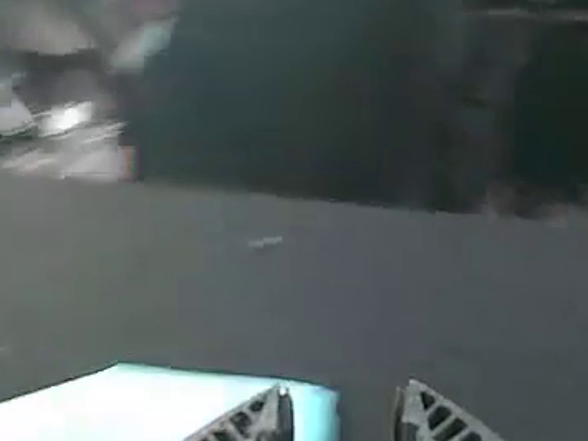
Compute the depth of the spot at <5, 350> in camera coordinates. Answer in a sentence. Its depth is about 43 centimeters.
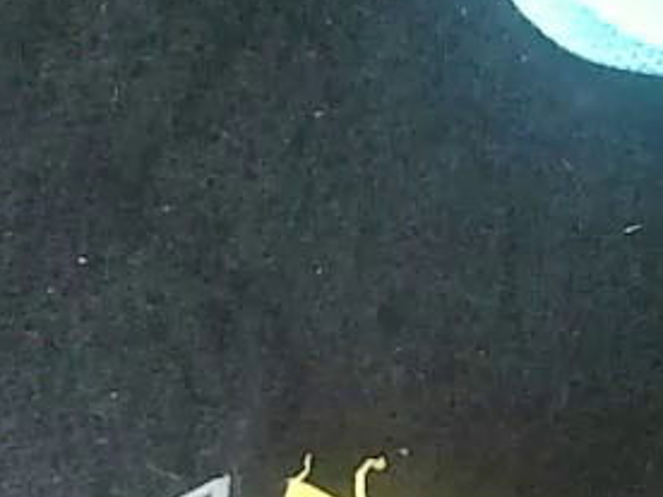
Compute the depth of the spot at <438, 430> in camera coordinates. Answer in a sentence. Its depth is about 16 centimeters.
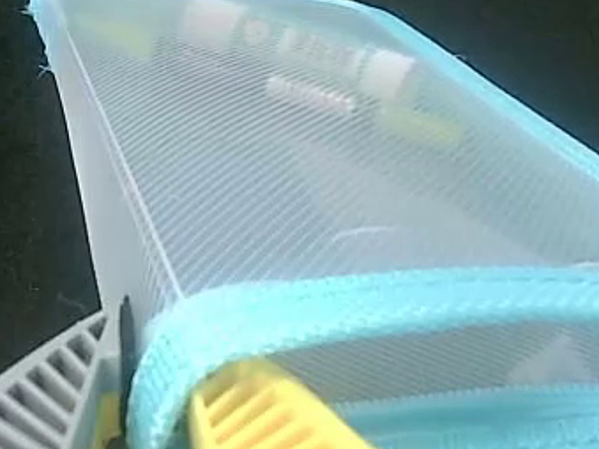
Compute the depth of the spot at <159, 409> in camera coordinates. Answer in a sentence. Its depth is about 11 centimeters.
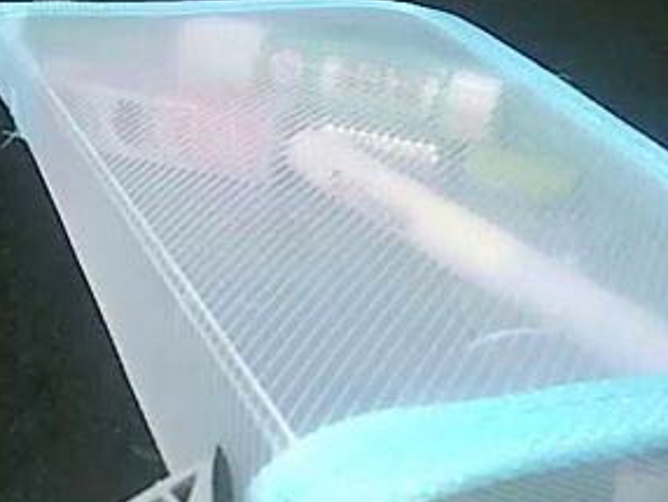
Compute the depth of the spot at <388, 454> in camera coordinates. Answer in a sentence. Its depth is about 12 centimeters.
